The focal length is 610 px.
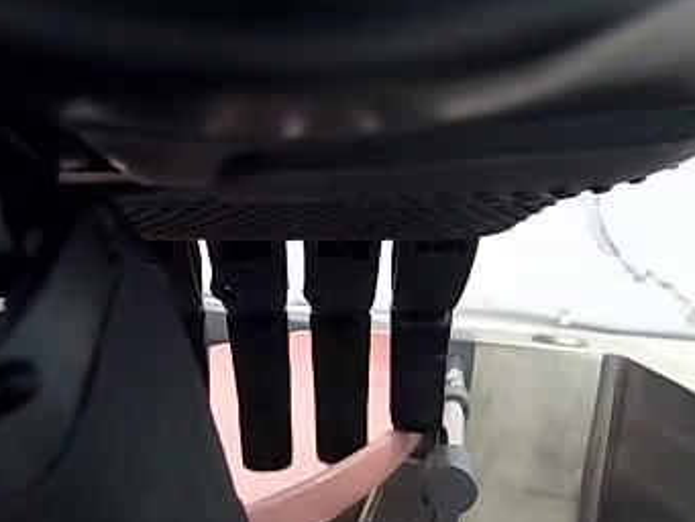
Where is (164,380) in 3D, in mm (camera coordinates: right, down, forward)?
(-20, 13, 64)

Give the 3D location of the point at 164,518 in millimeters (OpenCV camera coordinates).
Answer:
(-19, 26, 60)

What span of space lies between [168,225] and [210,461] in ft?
0.108

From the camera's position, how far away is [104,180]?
6.3 cm

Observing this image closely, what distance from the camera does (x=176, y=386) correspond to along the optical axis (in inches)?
2.60

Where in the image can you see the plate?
(304, 486)

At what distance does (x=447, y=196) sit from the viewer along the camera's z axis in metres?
0.080

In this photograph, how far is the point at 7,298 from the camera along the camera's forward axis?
0.054 metres

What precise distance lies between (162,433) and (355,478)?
4.20 inches

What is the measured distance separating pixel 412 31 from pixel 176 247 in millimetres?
67

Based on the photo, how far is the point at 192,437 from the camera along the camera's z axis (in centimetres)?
6.7

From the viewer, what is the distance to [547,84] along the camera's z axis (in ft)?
0.189

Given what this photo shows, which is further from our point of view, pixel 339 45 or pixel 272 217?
pixel 272 217

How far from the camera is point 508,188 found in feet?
0.238

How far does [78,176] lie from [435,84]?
0.036 meters

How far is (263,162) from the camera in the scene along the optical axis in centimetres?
6.2
